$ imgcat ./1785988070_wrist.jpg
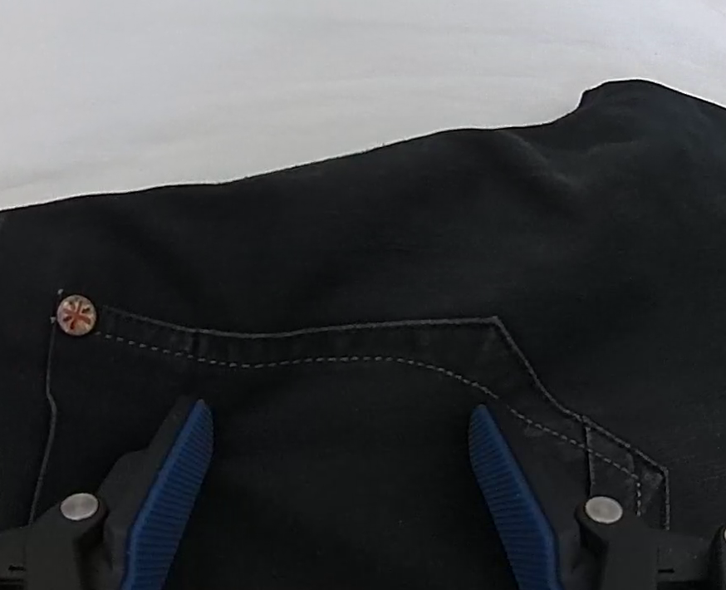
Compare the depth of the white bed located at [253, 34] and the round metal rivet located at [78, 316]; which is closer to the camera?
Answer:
round metal rivet
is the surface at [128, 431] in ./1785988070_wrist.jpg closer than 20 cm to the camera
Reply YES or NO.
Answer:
YES
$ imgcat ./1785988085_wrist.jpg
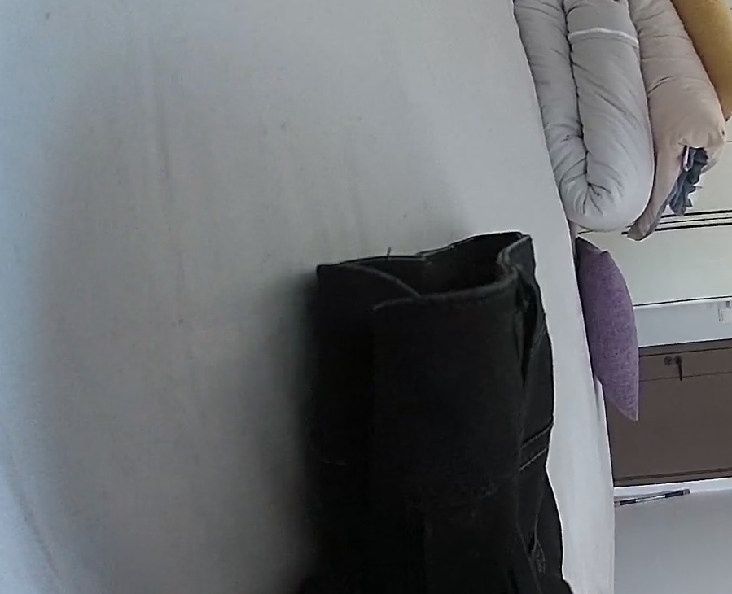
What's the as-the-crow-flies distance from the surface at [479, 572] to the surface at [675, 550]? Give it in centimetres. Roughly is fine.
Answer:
294
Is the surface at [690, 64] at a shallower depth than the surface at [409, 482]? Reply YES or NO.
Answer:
NO
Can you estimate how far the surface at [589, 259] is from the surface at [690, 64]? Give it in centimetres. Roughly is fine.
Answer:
50
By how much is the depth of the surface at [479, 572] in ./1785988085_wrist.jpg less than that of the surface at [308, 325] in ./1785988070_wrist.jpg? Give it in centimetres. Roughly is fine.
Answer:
5
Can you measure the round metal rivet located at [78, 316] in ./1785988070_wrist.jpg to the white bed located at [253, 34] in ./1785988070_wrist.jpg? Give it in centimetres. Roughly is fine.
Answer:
20
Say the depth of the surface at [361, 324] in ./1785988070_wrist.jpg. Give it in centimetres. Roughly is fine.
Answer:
13
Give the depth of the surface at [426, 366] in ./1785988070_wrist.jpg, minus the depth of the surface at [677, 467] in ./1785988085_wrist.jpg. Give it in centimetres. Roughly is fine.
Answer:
-266
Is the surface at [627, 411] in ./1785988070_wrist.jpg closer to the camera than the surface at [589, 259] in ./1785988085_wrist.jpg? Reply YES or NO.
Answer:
YES
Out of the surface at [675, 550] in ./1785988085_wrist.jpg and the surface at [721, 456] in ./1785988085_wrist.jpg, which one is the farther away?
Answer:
surface at [721, 456] in ./1785988085_wrist.jpg
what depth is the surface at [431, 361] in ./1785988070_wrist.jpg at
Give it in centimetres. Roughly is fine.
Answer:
13
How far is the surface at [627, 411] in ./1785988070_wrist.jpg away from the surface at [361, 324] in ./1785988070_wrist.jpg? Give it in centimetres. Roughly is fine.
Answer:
8
